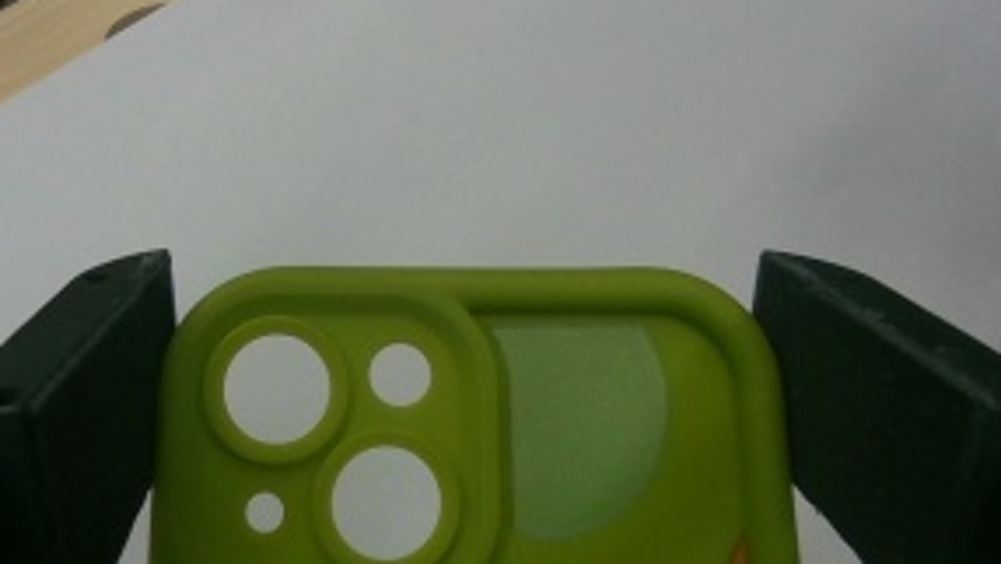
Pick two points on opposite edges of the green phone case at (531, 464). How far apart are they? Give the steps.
Physical size ≈ 6.6 cm
Edges: (159, 464), (785, 464)
Size in the image = 785 - 159 = 626 px
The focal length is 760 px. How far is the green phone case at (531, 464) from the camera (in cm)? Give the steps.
Distance from the camera = focal length · physical size / size in the image = 760 · 6.6 / 626 = 8.0 cm
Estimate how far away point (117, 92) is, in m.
0.32
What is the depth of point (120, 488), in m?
0.07
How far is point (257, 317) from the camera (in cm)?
8.3
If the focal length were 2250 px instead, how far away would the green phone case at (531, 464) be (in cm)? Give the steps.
Distance from the camera = focal length · physical size / size in the image = 2250 · 6.6 / 626 = 23.7 cm
